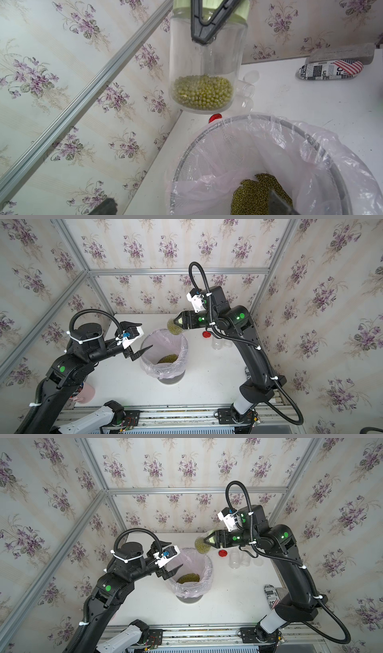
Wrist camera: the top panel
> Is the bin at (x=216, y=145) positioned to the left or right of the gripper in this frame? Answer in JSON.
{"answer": "right"}
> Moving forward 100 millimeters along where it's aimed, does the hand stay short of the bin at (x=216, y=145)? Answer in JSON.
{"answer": true}
